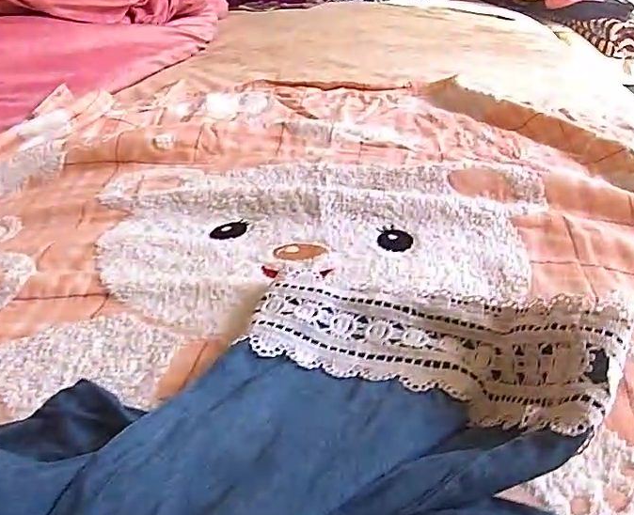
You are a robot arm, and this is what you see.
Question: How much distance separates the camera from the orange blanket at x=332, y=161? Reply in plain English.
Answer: The distance from the camera to the orange blanket at x=332, y=161 comes out to 0.506 m.

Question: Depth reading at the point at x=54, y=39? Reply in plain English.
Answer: The point at x=54, y=39 has a depth from the camera of 0.766 m.

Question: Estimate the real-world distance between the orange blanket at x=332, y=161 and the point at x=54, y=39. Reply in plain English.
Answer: The direct distance between the orange blanket at x=332, y=161 and the point at x=54, y=39 works out to 0.528 m.

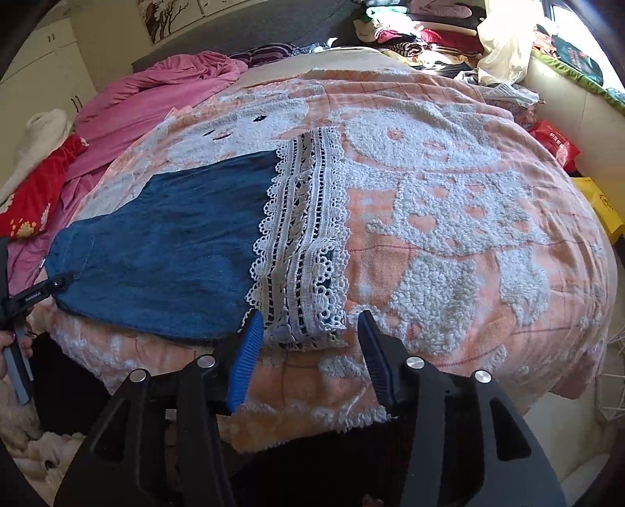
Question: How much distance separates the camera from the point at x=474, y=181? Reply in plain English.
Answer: The distance from the camera to the point at x=474, y=181 comes out to 0.186 m.

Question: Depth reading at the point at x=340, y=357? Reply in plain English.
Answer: The point at x=340, y=357 has a depth from the camera of 0.127 m.

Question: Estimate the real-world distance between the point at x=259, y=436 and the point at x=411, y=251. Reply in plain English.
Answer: The direct distance between the point at x=259, y=436 and the point at x=411, y=251 works out to 0.174 m.

